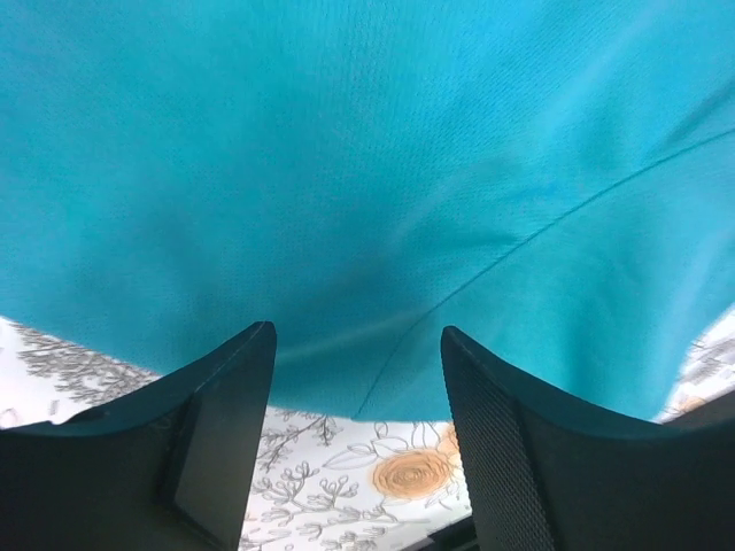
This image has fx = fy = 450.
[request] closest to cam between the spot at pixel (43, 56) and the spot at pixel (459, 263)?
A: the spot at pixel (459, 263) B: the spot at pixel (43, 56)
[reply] B
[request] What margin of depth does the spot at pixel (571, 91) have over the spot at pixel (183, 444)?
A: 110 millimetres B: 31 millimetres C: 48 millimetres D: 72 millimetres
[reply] C
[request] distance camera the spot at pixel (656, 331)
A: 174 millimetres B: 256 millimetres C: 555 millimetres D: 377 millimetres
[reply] A
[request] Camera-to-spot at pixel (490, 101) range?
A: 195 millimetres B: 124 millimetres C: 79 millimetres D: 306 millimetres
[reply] B
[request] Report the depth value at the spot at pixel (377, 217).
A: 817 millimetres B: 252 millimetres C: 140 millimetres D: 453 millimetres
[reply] C
